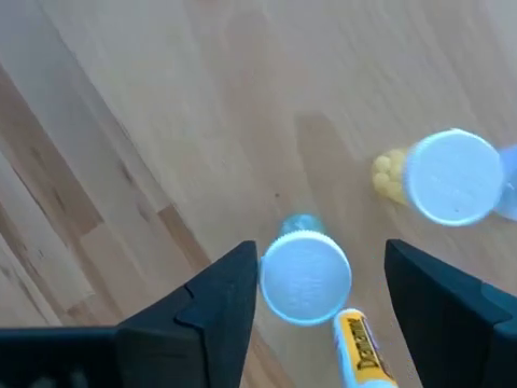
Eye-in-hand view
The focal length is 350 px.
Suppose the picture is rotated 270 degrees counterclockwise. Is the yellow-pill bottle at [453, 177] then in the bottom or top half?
bottom
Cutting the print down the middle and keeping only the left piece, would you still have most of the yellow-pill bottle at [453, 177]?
no
